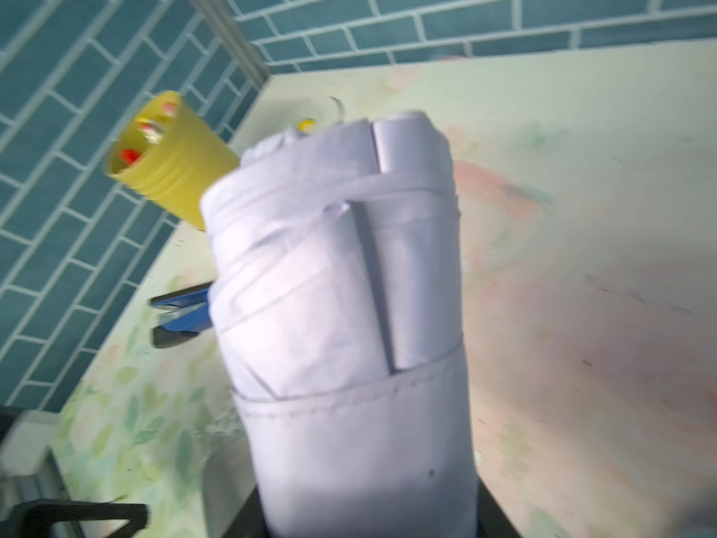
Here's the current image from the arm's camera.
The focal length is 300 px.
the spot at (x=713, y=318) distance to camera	20 cm.
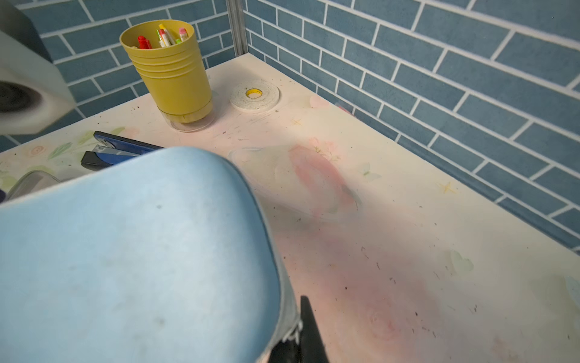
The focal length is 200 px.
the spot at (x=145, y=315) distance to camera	5 cm.
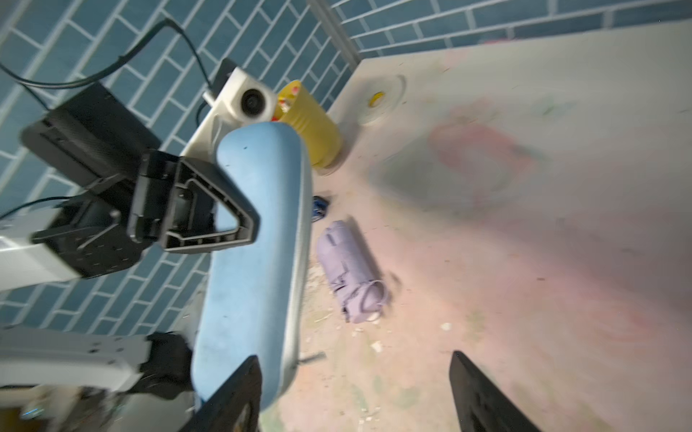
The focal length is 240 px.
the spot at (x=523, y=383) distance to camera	22 cm.
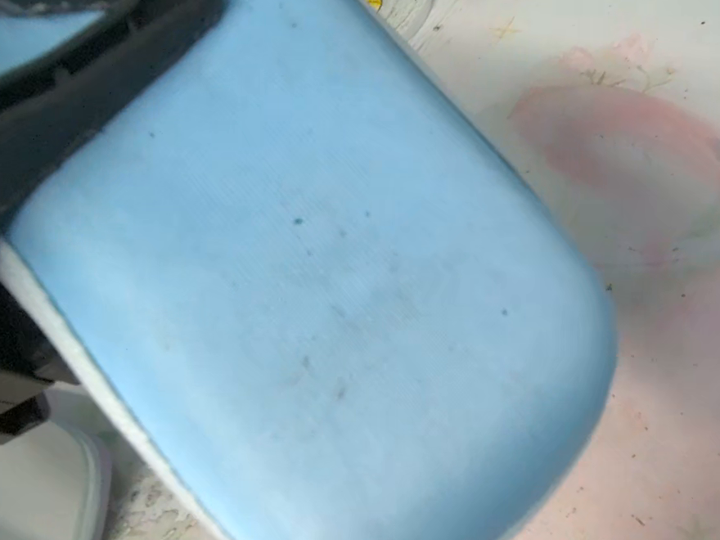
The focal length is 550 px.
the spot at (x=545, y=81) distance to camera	40 cm.
